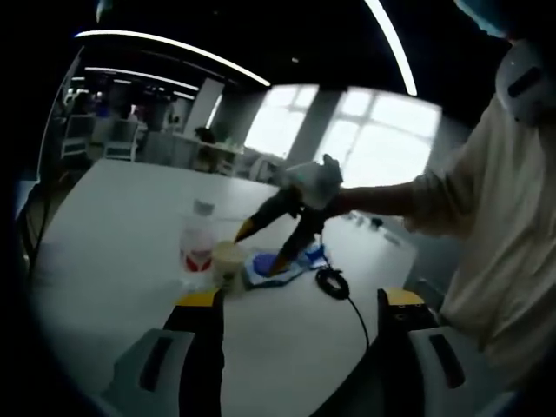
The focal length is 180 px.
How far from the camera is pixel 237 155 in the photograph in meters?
2.955

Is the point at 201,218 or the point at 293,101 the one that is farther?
the point at 293,101

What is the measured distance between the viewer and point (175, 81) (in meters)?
3.491

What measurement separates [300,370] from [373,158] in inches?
106.91

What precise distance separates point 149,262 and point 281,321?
29.2 centimetres

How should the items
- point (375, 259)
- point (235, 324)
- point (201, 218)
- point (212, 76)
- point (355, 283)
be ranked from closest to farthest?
point (201, 218) → point (235, 324) → point (355, 283) → point (375, 259) → point (212, 76)

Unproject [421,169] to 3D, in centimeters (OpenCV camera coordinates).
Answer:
(166.7, -58.9, 198.9)

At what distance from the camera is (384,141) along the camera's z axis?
7.640 feet

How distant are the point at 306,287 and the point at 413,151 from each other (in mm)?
2485

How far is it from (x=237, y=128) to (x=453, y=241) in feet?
18.053

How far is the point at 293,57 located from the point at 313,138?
1.531 metres

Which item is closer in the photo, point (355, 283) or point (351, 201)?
point (351, 201)

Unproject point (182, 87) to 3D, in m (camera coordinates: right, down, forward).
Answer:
(-3.438, -3.819, 3.757)

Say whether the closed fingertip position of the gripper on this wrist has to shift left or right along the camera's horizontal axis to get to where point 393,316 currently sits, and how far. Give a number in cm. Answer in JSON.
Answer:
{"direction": "right", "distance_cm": 4.8}

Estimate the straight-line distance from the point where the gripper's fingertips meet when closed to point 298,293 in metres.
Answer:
0.320

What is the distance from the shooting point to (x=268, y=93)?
4002 millimetres

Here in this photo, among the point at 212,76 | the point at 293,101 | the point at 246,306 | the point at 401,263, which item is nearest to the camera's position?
the point at 246,306

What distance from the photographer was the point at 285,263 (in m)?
0.284

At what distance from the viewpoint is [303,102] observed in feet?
10.806

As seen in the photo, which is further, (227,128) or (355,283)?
(227,128)

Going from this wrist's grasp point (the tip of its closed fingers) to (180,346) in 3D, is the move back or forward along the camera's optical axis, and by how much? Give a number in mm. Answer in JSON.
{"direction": "back", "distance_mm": 73}

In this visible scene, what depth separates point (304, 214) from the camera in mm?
304

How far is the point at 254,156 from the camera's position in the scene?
10.094 feet

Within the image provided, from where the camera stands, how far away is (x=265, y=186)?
4.527ft

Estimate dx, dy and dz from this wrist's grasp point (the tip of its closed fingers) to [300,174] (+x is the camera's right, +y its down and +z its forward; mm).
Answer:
(8, -106, 129)

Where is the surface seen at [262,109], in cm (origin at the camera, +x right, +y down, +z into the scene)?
(-84.3, -263.4, 408.0)

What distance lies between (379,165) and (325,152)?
972mm
